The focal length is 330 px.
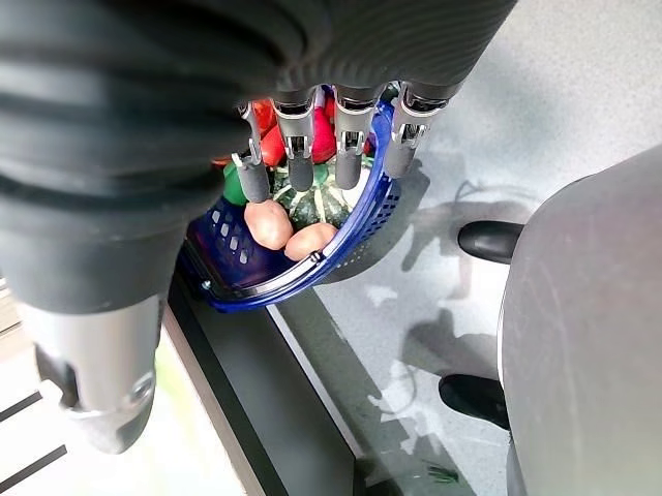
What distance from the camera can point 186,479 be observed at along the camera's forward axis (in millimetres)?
346

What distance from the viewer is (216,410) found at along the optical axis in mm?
339

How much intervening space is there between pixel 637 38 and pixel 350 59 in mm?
659

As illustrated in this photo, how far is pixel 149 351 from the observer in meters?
0.069

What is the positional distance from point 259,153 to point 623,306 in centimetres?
17.0

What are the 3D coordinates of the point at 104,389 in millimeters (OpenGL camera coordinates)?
(-41, -24, -64)

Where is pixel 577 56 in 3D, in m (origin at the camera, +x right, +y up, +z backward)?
(0.395, 0.312, -0.488)

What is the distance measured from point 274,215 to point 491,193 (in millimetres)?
367

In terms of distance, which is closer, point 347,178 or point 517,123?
point 347,178

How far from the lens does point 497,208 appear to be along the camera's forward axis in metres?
0.556

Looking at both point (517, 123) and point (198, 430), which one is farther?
point (517, 123)

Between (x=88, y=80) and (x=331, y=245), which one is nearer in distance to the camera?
(x=88, y=80)

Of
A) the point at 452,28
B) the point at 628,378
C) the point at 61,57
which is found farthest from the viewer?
the point at 628,378

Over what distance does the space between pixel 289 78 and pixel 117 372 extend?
0.230ft

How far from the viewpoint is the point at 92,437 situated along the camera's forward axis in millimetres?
70

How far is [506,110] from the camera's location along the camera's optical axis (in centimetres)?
52.9

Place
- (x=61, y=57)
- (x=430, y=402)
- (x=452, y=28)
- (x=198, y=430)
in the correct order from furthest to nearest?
(x=430, y=402) → (x=198, y=430) → (x=452, y=28) → (x=61, y=57)

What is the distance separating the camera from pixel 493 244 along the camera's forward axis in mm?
535

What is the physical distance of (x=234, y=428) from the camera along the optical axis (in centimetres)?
33.1

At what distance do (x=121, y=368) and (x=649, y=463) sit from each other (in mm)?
173

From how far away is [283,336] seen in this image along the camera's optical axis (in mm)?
709

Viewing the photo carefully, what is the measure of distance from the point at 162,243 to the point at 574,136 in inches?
25.31

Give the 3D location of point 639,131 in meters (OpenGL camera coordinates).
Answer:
(0.473, 0.192, -0.471)
